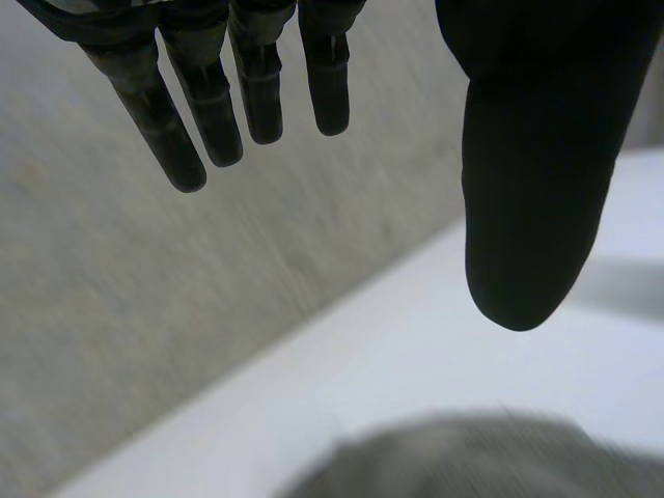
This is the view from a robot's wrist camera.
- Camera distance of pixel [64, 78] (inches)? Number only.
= 21.6
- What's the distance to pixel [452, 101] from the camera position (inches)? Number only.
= 32.1
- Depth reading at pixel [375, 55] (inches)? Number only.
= 29.0
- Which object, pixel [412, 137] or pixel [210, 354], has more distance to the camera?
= pixel [412, 137]
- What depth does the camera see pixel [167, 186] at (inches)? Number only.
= 24.3
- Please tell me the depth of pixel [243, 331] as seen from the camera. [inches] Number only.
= 27.0
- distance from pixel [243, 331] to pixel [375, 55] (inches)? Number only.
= 21.4
